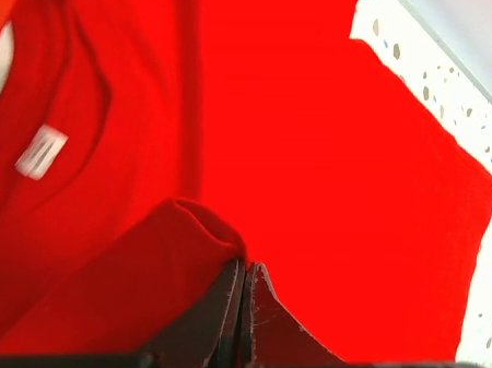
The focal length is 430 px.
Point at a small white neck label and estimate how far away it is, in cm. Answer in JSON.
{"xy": [47, 144], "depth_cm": 22.5}
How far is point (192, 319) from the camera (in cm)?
9.3
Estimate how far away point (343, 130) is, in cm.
40.2
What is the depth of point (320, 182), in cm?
38.1
